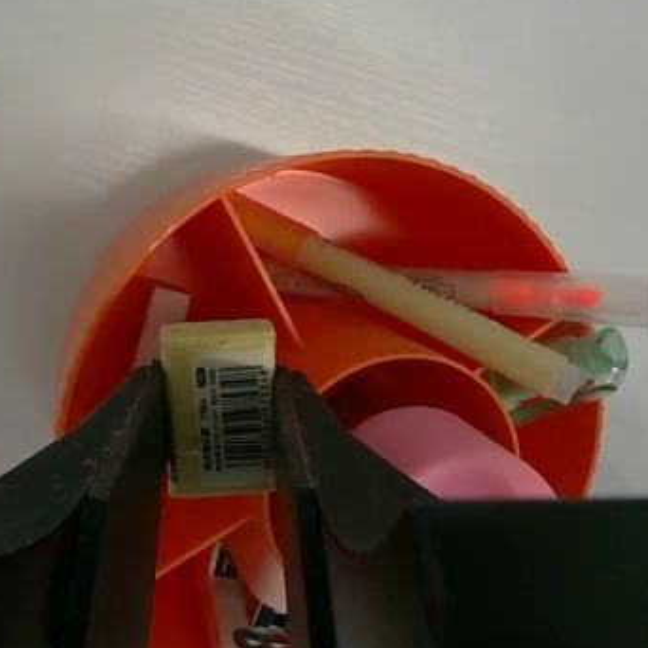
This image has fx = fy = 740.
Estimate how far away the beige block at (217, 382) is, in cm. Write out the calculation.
Actual span ≈ 3.6 cm
Edge pixels: (217, 321), (217, 495)
Span in the image = 495 - 321 = 174 px
Depth = focal length × actual span / span in the image = 740 × 3.6 / 174 = 15.3 cm
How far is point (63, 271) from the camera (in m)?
0.253
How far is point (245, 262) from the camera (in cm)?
18.8
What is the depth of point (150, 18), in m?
0.247
